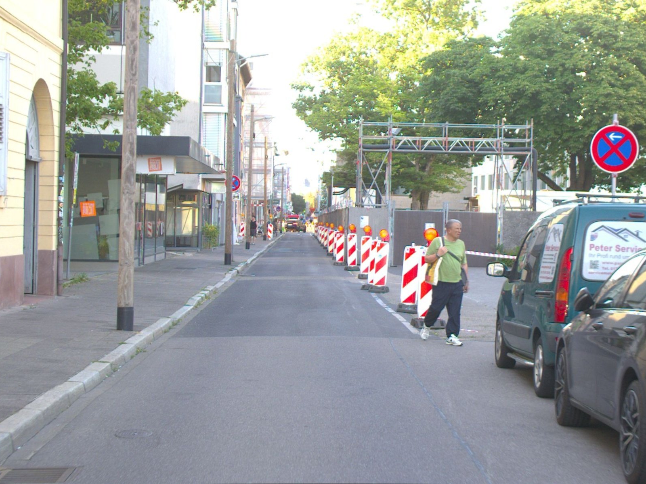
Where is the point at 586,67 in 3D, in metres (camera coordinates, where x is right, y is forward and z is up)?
(13.43, 70.44, 8.84)

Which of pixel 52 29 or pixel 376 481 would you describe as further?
pixel 52 29

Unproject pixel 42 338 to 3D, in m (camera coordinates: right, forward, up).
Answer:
(-3.35, 16.50, -1.15)

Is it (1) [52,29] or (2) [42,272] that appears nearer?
(1) [52,29]

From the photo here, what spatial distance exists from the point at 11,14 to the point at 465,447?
12782 mm

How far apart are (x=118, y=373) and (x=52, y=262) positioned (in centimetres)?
1136

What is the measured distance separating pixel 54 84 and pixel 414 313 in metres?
7.47

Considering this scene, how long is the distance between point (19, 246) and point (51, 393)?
9852 millimetres

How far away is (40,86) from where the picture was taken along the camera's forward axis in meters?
22.2

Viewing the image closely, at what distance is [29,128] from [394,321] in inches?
254

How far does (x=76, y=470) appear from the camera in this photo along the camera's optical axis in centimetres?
869

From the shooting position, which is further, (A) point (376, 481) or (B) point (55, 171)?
(B) point (55, 171)

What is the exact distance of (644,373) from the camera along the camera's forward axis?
8.45m

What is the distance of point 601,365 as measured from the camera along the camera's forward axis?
379 inches

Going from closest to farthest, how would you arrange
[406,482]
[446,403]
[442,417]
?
[406,482] < [442,417] < [446,403]

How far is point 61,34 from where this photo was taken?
23718 millimetres

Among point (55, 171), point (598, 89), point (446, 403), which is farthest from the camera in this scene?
point (598, 89)

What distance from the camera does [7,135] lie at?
1965 cm

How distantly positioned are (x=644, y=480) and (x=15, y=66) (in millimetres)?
13816

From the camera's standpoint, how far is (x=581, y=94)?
229 feet

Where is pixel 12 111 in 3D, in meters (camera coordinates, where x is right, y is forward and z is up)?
(-4.43, 19.73, 1.85)

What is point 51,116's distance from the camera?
24.5 metres

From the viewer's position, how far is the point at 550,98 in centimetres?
7047
